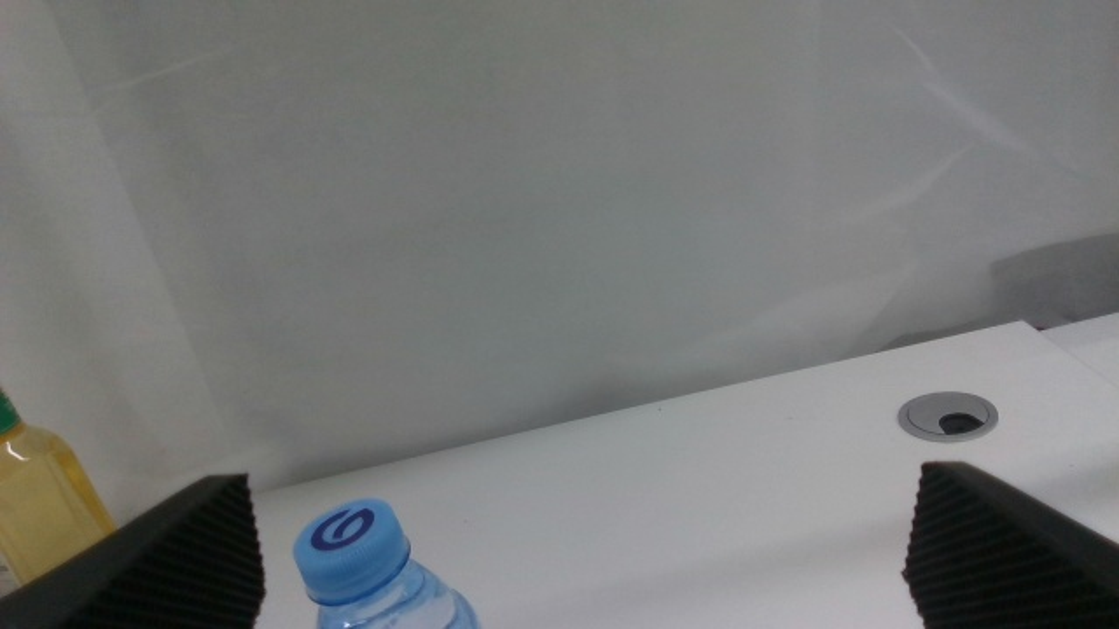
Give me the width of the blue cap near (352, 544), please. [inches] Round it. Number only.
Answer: 1
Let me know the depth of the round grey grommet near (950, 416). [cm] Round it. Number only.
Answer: 48
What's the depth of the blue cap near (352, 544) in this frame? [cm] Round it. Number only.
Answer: 23
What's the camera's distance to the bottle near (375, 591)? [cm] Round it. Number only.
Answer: 22
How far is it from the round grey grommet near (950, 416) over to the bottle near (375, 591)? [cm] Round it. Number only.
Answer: 39
